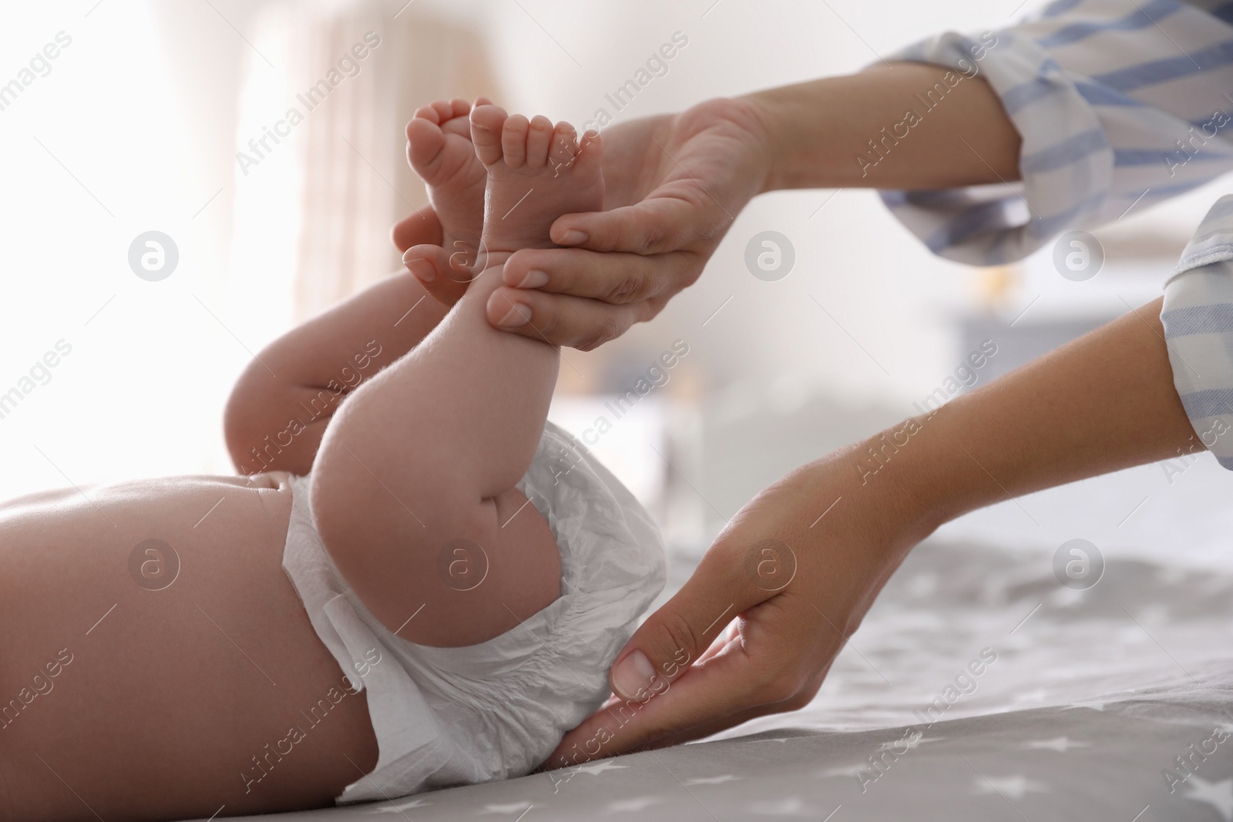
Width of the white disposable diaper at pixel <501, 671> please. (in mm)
Somewhere near 142 mm.
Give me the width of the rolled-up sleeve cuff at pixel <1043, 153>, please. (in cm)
11.9 cm or so.
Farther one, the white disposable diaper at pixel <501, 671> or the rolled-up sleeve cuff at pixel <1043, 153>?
The rolled-up sleeve cuff lies farther out.
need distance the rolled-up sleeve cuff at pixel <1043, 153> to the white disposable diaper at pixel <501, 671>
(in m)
Around 0.377 m, point to point.
